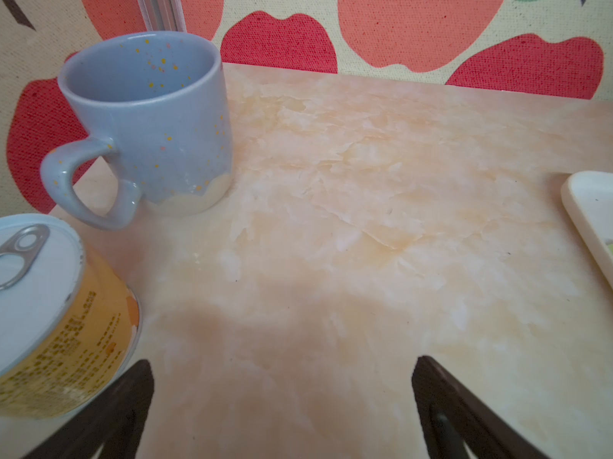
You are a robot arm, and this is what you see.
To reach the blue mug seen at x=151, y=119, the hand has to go left.
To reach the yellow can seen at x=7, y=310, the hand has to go left.
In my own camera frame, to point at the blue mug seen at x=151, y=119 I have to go up.
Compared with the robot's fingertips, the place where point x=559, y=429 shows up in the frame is lower.
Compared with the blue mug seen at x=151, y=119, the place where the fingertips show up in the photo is lower.
